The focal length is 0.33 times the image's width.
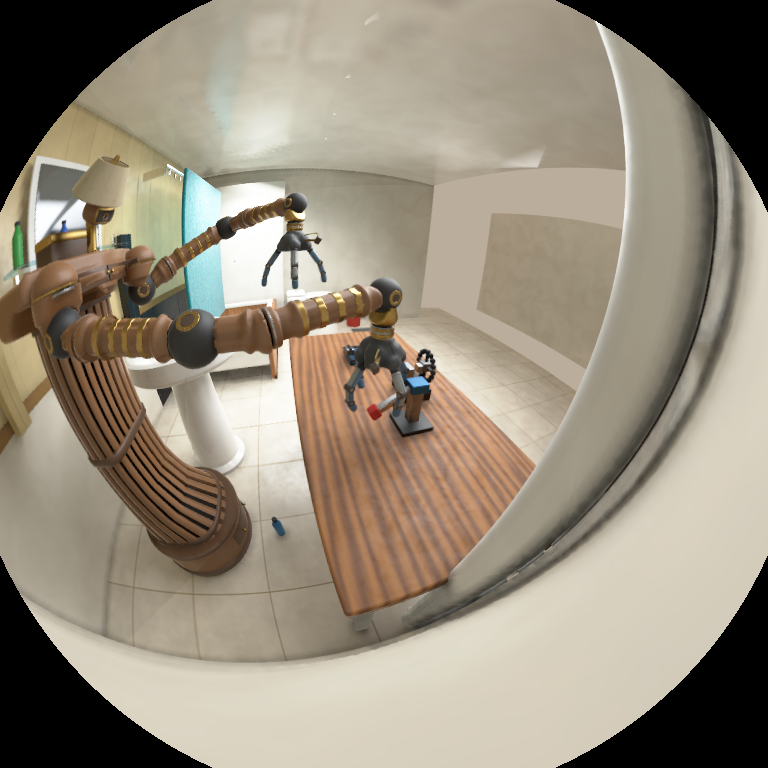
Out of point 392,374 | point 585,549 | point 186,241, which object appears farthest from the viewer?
point 186,241

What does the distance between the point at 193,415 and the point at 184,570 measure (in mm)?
929

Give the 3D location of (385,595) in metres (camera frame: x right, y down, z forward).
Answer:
(0.003, 0.394, 0.357)

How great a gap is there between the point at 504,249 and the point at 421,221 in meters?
2.458

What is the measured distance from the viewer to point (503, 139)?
4.539ft

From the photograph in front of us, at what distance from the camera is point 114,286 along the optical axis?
0.420m

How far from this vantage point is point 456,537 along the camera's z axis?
473 millimetres

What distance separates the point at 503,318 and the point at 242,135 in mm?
6080

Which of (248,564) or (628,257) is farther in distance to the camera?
(248,564)

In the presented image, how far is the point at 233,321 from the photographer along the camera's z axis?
372 millimetres

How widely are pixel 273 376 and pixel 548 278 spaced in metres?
5.224

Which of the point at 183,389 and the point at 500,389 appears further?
the point at 500,389

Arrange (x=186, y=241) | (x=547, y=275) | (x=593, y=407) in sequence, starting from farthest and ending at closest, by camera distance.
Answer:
(x=547, y=275) > (x=186, y=241) > (x=593, y=407)

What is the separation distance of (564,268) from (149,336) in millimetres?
5593

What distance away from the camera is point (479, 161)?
2.086 m

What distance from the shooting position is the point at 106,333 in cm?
26.4

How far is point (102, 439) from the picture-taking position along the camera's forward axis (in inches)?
17.79

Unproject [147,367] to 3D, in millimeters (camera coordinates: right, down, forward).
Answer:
(-1072, -75, 792)

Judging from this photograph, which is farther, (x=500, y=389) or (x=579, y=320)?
(x=579, y=320)

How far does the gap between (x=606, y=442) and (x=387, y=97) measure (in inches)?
94.20

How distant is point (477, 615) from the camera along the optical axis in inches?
6.51

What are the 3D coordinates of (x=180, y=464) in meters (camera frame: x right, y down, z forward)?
(-1.001, 0.396, 0.921)

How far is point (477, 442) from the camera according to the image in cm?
74.8
